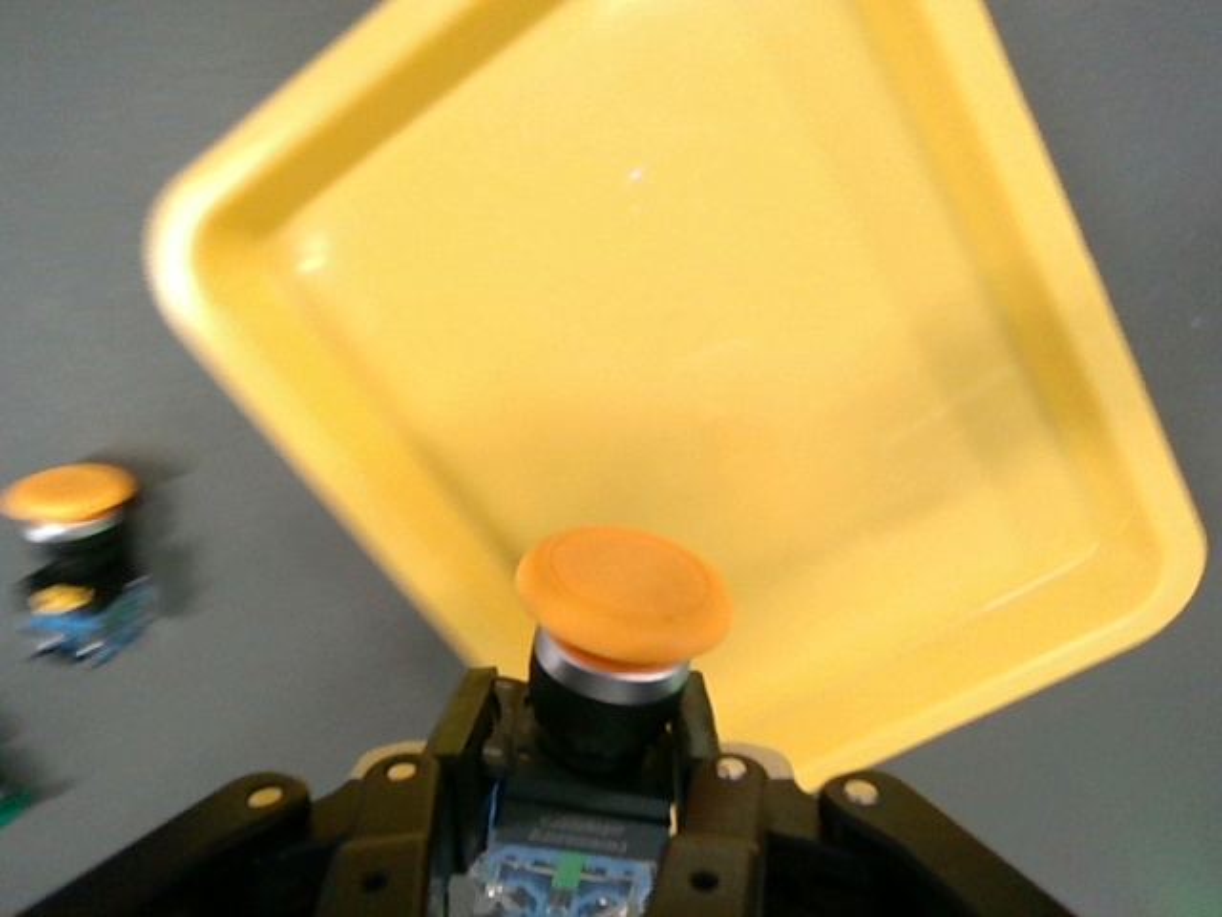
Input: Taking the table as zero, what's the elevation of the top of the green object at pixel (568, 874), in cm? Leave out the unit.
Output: 18.0
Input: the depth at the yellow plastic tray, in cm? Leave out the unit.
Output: 26.9
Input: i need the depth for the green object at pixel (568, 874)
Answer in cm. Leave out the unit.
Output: 13.5
